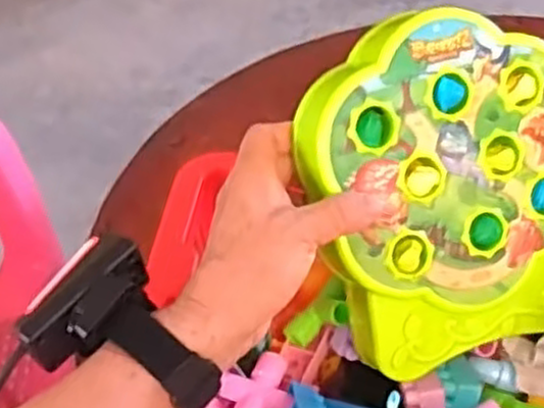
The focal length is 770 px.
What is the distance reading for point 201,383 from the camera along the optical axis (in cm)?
36.6

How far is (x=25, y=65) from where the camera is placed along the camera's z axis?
1779 millimetres

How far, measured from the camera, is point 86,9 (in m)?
1.92

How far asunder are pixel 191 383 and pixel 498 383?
20.2 cm

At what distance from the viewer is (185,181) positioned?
1.682 feet

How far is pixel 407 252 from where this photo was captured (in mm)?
421

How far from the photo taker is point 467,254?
430 millimetres

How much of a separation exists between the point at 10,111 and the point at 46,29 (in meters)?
0.28

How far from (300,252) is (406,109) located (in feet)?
0.32

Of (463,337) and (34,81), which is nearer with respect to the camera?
(463,337)

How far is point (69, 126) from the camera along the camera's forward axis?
1659 mm

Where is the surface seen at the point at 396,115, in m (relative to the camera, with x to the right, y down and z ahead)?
(0.066, -0.047, 0.411)

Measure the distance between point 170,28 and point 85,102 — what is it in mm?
306

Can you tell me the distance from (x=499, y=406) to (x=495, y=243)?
0.10 m

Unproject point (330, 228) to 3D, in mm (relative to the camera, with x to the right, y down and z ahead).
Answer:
(30, 13, 391)

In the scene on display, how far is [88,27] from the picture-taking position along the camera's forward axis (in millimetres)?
1869

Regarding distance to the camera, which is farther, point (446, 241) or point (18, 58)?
point (18, 58)

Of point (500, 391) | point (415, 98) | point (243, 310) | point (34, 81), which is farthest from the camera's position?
point (34, 81)

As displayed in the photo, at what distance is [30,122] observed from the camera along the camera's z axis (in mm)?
1666

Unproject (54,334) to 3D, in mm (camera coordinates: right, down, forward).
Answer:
(-102, 61, 366)

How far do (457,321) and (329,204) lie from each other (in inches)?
4.37

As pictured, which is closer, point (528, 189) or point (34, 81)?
point (528, 189)

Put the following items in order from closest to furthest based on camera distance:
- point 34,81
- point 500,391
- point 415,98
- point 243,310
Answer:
1. point 243,310
2. point 415,98
3. point 500,391
4. point 34,81
